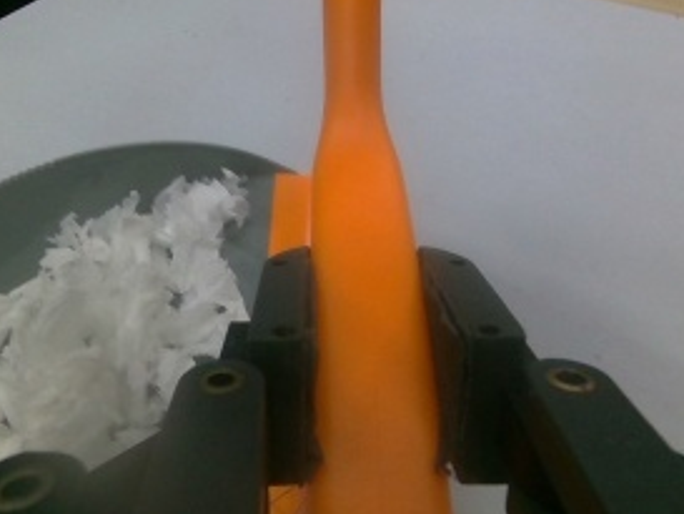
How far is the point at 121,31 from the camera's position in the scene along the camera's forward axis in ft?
1.147

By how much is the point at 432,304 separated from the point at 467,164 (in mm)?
153

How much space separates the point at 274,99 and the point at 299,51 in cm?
4.4

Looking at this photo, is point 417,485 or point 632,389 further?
point 632,389

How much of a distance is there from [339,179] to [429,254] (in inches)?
1.35

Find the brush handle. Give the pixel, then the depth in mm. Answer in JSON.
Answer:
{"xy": [364, 272], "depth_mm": 106}

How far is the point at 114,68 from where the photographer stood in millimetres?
320

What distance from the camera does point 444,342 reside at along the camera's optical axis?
86 millimetres

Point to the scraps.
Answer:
[101,324]

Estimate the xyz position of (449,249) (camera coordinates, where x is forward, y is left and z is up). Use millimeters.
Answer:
(207, -40, 3)

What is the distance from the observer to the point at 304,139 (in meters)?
0.258

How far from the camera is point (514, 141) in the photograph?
0.240m

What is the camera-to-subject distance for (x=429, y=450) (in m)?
0.081

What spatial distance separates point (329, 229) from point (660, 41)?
0.241m

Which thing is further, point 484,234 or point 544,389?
point 484,234

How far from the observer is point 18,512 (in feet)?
0.168

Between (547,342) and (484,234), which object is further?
(484,234)

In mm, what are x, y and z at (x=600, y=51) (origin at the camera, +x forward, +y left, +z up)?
(273, -127, 101)

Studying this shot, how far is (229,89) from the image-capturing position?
29.2 cm
